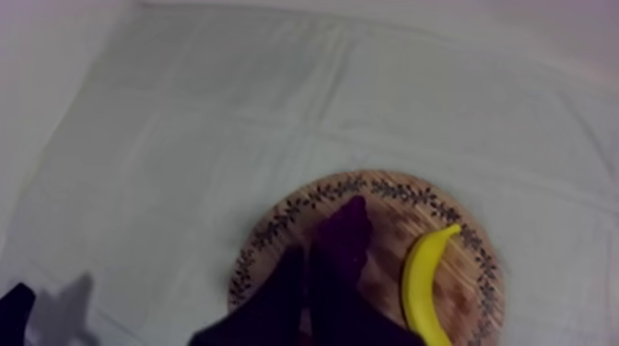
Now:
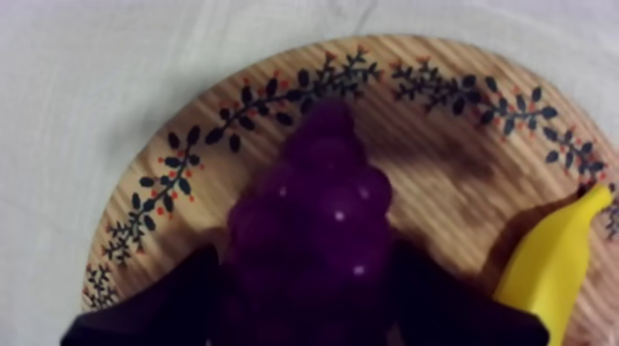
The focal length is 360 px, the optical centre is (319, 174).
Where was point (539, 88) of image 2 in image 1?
[429, 188]
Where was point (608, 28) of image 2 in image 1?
[476, 157]
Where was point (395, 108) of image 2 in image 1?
[371, 196]
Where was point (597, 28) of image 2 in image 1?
[469, 158]
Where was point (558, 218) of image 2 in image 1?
[430, 234]
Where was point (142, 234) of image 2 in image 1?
[272, 237]
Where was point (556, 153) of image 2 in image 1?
[435, 212]
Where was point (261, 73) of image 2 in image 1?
[324, 181]
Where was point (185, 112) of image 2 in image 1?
[294, 193]
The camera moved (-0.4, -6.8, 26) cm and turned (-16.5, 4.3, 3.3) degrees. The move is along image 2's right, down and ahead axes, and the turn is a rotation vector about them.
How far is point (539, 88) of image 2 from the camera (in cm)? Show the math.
In image 1: (429, 188)
Lens distortion: too large to triangulate
Depth: about 13.3 cm
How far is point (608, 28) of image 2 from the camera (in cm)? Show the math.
In image 1: (476, 157)
Lens distortion: too large to triangulate
Depth: about 13.8 cm
